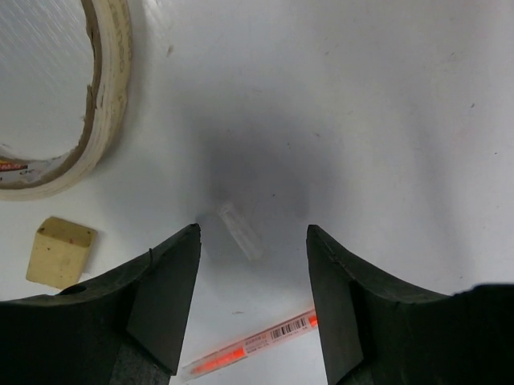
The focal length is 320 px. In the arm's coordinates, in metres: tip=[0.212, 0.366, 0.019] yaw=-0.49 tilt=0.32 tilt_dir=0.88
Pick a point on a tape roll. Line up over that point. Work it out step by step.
Tape roll: pixel (26, 178)
Spot straight below the gripper: (251, 223)
Gap right in the picture ~ -0.086 m
Gap up in the picture ~ 0.037 m
Picture right, in the arm's axes = (cos(yaw), sin(yaw)) = (cos(-0.49), sin(-0.49)) = (0.882, -0.471)
Picture up, in the arm's axes = (-sin(yaw), cos(yaw)) = (0.471, 0.882)
Move = gap right * picture right + gap up * picture up = -0.086 * (0.882, -0.471) + 0.037 * (0.471, 0.882) = (-0.058, 0.073) m
Goal = tip + move = (0.212, 0.366) + (-0.058, 0.073) = (0.154, 0.439) m
Length of the move = sqrt((-0.058)**2 + 0.073**2) = 0.093 m
Already lined up (within 0.02 m)? 0.093 >= 0.02, so no
